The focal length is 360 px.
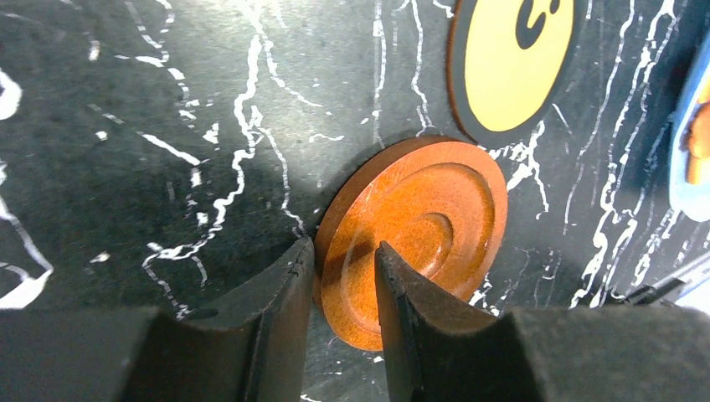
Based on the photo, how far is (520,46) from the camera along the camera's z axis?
16.0 cm

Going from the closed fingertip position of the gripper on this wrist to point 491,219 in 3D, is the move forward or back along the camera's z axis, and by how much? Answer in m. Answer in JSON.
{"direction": "forward", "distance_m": 0.036}

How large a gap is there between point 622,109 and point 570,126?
5.2 centimetres

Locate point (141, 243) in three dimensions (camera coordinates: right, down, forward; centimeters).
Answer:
(-6.8, 1.3, 11.8)

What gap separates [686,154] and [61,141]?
0.405 m

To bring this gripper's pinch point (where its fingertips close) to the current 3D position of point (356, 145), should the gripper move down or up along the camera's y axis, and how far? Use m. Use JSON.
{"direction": "up", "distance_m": 0.041}

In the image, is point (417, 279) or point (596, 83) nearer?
point (417, 279)

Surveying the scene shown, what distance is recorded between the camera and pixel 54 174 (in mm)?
99

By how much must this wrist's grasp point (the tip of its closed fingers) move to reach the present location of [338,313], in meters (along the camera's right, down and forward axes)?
(-0.002, 0.030, 0.008)

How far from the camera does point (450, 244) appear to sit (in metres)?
0.183

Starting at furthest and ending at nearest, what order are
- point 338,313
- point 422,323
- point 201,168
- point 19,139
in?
1. point 338,313
2. point 201,168
3. point 19,139
4. point 422,323

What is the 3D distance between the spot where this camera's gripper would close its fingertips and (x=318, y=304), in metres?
0.027

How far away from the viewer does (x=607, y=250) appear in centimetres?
30.4

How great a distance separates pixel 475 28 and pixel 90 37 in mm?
131

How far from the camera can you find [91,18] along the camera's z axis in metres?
0.090

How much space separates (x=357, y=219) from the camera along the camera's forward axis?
143 millimetres

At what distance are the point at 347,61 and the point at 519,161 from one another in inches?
4.69

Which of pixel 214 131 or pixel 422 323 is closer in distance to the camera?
pixel 422 323

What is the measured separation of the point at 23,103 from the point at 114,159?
0.92 inches

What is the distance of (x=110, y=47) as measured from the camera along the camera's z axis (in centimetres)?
9.4

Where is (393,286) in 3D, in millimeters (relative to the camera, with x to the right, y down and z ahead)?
(12, 21, 96)

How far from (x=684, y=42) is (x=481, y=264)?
0.655 feet

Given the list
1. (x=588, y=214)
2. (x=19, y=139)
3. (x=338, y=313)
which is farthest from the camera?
(x=588, y=214)

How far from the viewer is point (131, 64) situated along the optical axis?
97 millimetres

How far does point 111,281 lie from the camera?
118 millimetres

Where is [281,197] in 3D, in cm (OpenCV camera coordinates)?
(-2.5, -0.3, 13.6)

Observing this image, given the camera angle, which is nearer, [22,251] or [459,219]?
[22,251]
